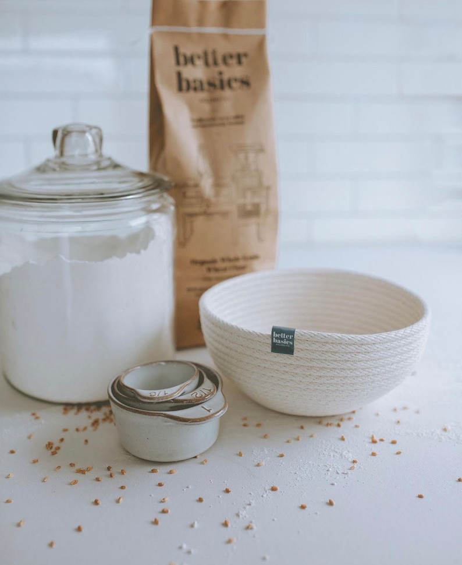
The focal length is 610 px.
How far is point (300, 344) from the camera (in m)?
0.706
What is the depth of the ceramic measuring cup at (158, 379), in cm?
73.3
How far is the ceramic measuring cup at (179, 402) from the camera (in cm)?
65.6
